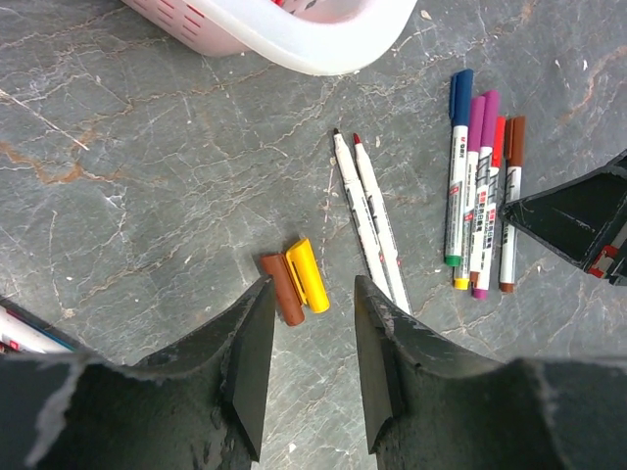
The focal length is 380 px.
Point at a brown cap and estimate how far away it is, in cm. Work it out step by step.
Position in the image: (272, 263)
Edge pixels: (271, 254), (295, 325)
Apparent size = sqrt((295 - 271)**2 + (325 - 254)**2) = 75 px
True size ~ 4.1 cm
Distance = focal length * true size / apparent size = 380 * 4.1 / 75 = 20.8 cm
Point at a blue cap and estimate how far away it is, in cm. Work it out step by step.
Position in the image: (462, 78)
Edge pixels: (458, 125), (462, 70)
Apparent size = sqrt((462 - 458)**2 + (125 - 70)**2) = 55 px
True size ~ 3.9 cm
Distance = focal length * true size / apparent size = 380 * 3.9 / 55 = 26.9 cm
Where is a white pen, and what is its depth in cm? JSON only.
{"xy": [354, 188], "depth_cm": 22.5}
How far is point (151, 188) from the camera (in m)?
0.180
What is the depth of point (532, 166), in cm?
32.4
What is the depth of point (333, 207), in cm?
22.8
